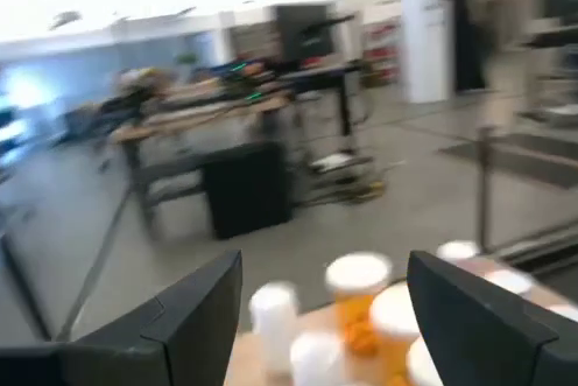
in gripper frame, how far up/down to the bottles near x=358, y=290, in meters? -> down by 0.091
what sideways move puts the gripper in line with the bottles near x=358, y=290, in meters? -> right by 0.035
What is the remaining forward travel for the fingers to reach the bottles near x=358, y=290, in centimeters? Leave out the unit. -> 12.6
